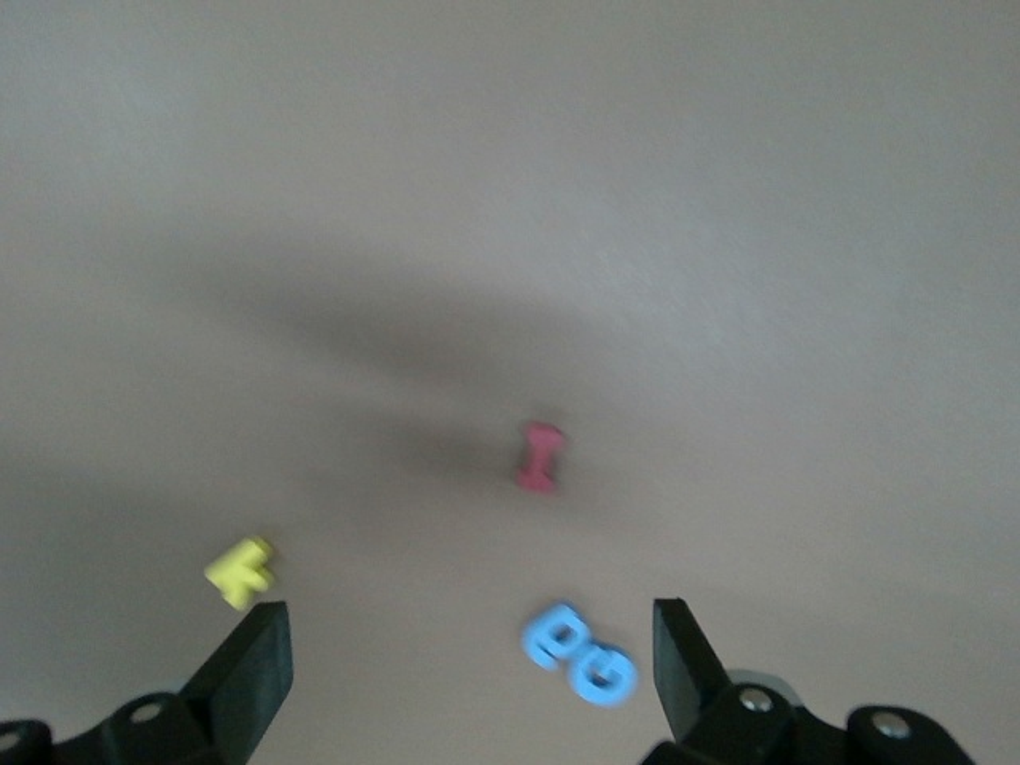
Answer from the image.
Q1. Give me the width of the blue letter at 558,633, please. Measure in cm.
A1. 3.5

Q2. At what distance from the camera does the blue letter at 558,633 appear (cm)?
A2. 31.8

